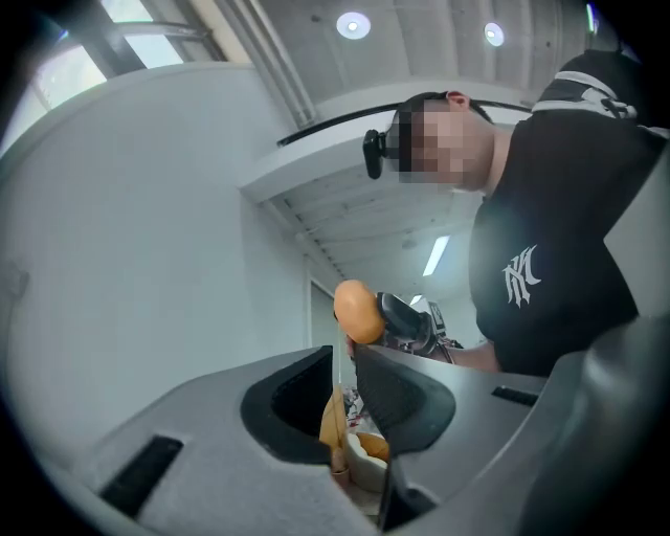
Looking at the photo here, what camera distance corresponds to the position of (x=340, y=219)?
69.27 inches

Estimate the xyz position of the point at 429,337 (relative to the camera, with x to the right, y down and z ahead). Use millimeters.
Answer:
(144, 108, 209)

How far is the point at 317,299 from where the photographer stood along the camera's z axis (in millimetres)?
2401

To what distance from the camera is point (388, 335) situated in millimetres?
232

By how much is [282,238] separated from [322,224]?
50.7 cm

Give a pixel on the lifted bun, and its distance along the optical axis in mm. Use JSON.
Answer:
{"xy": [359, 312], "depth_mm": 222}

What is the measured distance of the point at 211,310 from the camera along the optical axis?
0.77 m

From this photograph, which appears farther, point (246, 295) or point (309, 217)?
point (309, 217)

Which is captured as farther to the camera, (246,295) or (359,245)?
(359,245)

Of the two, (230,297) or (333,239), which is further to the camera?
(333,239)

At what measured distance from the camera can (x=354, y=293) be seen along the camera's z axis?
0.751ft

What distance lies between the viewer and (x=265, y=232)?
53.52 inches

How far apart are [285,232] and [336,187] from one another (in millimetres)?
728

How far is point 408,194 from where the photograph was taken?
1481mm

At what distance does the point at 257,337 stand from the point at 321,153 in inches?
53.97

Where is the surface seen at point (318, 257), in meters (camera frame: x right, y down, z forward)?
(-0.239, -0.142, 2.213)

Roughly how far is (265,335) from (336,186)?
1.44 m

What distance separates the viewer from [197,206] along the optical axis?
29.46 inches
